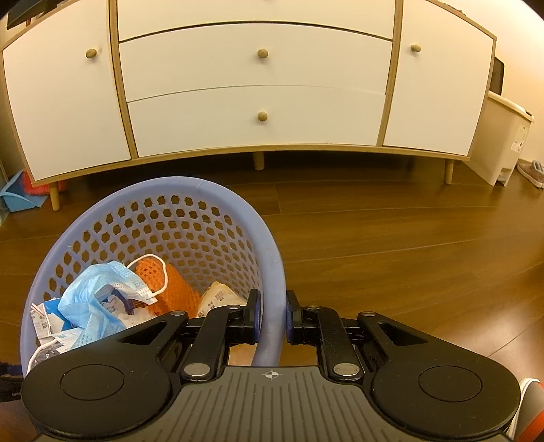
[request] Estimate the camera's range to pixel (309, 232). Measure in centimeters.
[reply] 52.6 centimetres
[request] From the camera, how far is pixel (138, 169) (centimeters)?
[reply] 74.6 centimetres
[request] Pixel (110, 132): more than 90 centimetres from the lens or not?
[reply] no
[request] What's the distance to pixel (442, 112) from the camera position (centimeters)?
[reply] 52.3 centimetres
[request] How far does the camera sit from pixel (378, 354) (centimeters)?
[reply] 6.6 centimetres
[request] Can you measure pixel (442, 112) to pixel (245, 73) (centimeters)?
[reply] 53.0 centimetres
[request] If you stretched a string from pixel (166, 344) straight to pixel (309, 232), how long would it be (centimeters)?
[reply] 47.4 centimetres
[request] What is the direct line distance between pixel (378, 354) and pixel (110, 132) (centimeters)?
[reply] 63.1 centimetres
